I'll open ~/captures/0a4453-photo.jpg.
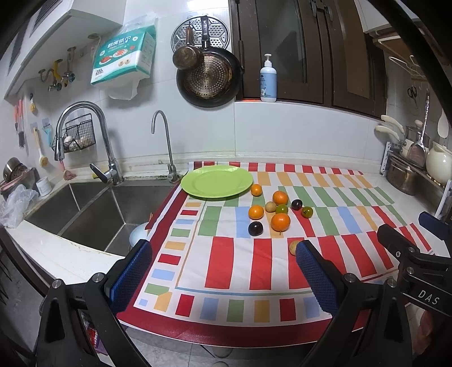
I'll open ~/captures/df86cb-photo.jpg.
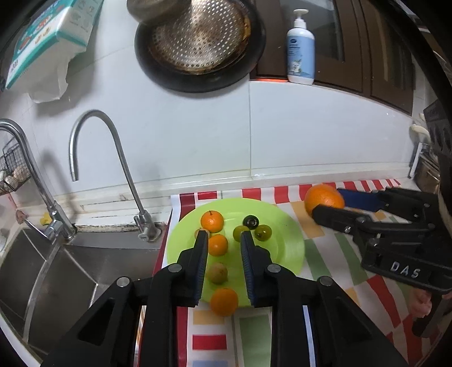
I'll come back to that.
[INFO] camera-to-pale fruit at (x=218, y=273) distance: 20.9 centimeters
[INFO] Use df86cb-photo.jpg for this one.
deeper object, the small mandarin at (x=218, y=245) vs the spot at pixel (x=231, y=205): The spot at pixel (x=231, y=205)
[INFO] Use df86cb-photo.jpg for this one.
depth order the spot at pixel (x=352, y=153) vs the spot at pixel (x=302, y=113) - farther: The spot at pixel (x=352, y=153)
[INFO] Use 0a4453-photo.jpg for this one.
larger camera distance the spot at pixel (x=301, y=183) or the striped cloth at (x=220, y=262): The spot at pixel (x=301, y=183)
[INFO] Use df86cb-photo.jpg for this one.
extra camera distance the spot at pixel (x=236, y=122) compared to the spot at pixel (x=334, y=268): 9.8 centimeters
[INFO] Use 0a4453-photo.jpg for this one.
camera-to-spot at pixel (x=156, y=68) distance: 48.9 centimeters
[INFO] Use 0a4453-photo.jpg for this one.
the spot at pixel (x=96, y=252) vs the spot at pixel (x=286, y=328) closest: The spot at pixel (x=286, y=328)
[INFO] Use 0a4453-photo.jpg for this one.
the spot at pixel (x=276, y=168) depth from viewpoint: 61.9 centimeters
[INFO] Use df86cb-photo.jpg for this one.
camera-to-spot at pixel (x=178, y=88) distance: 25.3 centimeters
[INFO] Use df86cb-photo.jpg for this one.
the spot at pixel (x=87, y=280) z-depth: 22.8 centimeters
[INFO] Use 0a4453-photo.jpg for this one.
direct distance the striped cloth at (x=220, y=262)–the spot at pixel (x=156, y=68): 66.1 centimeters
